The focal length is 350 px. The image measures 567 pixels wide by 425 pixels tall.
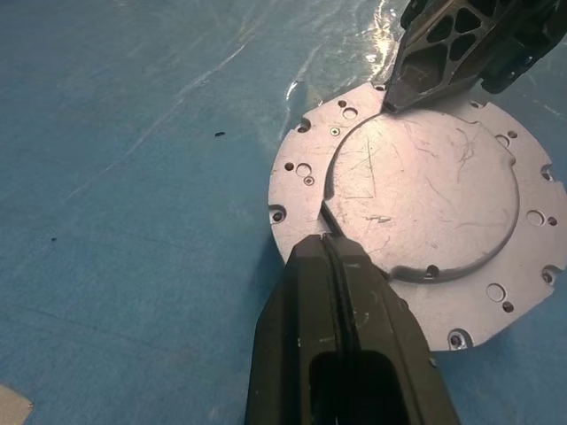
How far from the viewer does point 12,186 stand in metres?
0.170

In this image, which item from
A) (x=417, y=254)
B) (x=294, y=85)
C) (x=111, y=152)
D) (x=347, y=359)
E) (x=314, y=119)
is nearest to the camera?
(x=347, y=359)

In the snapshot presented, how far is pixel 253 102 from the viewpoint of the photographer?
0.221m

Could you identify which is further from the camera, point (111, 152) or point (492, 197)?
point (111, 152)

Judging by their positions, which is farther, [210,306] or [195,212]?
[195,212]

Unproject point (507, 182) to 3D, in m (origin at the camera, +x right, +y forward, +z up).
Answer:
(0.073, 0.113, 0.011)

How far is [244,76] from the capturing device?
24.1 cm

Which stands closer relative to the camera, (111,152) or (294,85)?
(111,152)

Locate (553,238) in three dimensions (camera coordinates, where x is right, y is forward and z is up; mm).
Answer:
(83, 107, -7)

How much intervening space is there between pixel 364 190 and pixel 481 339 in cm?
5.3

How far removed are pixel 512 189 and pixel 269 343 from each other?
96 millimetres

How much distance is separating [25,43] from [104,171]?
0.180 meters

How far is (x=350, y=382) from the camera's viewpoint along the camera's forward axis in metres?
0.061

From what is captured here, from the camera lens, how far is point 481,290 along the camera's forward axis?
0.326ft

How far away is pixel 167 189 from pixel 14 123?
4.53 inches

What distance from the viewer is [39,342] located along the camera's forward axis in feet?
0.403

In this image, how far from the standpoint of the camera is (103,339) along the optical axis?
12.4 centimetres

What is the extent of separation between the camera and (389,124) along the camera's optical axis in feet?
0.406

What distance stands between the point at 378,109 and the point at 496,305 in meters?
0.076

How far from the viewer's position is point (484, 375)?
124 millimetres

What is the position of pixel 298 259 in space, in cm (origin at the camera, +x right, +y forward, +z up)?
(0.3, 8.0, -1.0)

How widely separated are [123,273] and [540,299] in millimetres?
147

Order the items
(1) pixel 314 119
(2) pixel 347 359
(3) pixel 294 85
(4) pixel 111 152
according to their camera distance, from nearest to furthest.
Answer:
(2) pixel 347 359 → (1) pixel 314 119 → (4) pixel 111 152 → (3) pixel 294 85
